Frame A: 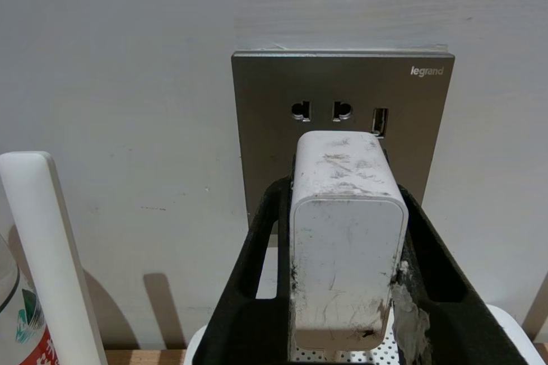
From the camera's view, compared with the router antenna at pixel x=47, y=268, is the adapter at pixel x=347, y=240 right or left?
right
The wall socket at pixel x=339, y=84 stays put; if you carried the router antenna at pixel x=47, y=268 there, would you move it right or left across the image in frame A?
right
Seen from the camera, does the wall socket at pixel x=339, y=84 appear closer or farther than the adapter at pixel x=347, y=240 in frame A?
farther
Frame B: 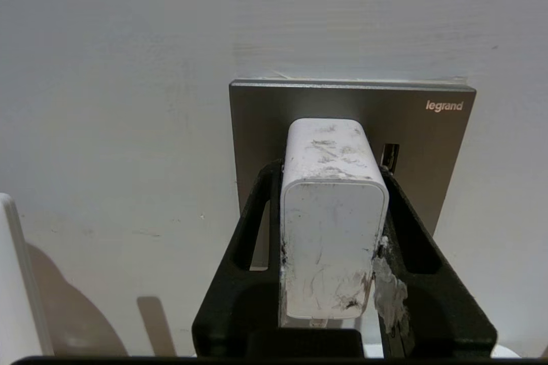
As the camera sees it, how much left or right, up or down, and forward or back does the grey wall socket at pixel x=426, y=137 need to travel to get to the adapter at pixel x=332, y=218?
left by 0.040m, down by 0.029m, back by 0.033m
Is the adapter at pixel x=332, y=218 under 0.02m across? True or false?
false
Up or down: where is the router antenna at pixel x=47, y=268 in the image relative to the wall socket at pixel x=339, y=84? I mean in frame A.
down
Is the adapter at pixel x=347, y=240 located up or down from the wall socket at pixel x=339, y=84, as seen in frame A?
down
